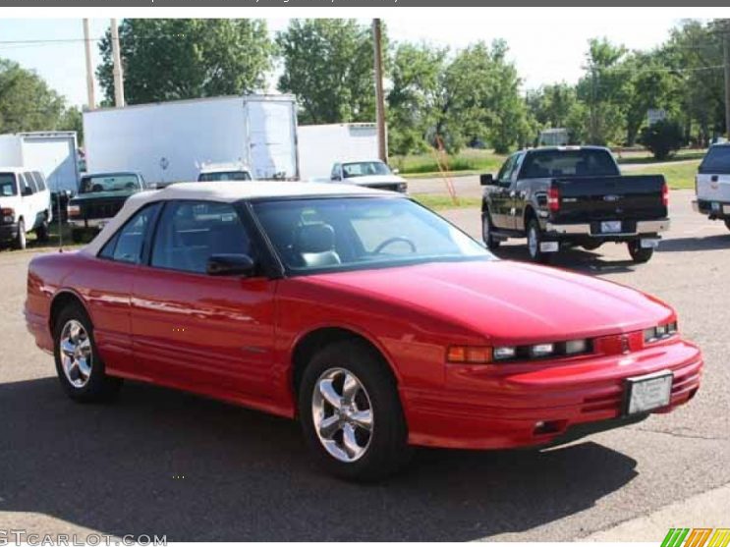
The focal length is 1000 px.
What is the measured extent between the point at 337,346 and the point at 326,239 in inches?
40.7

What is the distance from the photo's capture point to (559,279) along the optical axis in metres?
5.86

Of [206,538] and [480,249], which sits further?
[480,249]

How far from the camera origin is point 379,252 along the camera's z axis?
620 cm

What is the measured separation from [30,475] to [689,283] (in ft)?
31.8

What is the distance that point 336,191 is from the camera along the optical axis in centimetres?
669

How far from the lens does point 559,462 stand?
5.63 m

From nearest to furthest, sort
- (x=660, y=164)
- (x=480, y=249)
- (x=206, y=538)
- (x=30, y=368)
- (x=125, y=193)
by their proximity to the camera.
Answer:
(x=206, y=538) → (x=480, y=249) → (x=30, y=368) → (x=125, y=193) → (x=660, y=164)

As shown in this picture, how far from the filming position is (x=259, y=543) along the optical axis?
14.6ft

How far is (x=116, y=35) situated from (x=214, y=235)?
108 ft

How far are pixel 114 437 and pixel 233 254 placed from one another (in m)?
1.49

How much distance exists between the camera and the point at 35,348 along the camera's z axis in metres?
9.84

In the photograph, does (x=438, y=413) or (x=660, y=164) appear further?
(x=660, y=164)

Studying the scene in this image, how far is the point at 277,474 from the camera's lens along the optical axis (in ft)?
18.0

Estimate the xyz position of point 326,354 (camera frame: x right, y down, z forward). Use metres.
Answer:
(-0.20, 0.43, 5.34)

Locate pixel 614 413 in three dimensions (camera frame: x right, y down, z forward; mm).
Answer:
(1230, 692, 4936)

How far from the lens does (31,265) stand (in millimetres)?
7922

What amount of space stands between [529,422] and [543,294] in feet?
3.05

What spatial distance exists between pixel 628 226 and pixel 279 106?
15175 mm

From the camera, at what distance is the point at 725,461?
552cm

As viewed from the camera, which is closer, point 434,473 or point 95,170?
point 434,473

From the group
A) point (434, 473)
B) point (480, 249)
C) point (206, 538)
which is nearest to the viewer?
point (206, 538)

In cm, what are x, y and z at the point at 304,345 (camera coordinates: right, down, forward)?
(-34, 40, 557)
